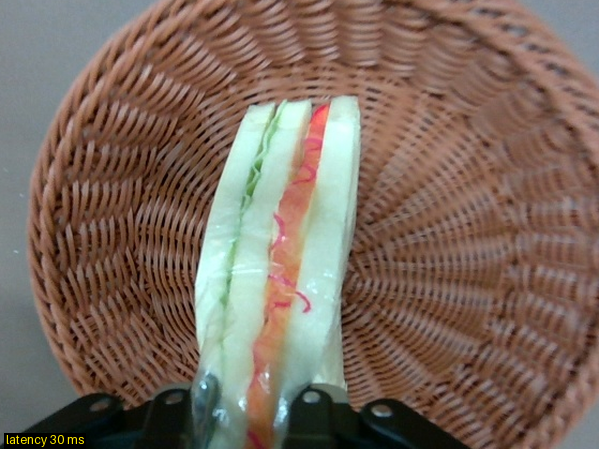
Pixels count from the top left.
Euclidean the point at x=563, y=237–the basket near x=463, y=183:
53 mm.
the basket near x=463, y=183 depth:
220 mm.
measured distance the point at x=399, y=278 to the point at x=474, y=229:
48 mm.
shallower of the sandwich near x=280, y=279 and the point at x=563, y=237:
The sandwich near x=280, y=279.
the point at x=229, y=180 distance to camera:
158 mm.
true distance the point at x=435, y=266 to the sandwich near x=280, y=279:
127 mm.
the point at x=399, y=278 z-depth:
239 mm.
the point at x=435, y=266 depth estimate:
233 mm.
